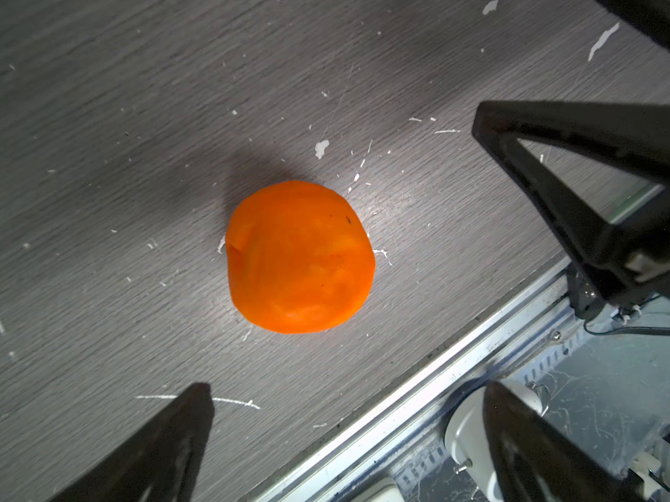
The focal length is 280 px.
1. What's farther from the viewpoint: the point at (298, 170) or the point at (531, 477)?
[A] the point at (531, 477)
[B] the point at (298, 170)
[B]
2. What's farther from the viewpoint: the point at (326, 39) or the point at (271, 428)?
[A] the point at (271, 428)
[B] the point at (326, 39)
[A]
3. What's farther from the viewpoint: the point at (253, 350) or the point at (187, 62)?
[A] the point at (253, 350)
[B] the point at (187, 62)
[A]
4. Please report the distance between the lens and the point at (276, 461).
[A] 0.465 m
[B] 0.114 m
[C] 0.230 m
[C]
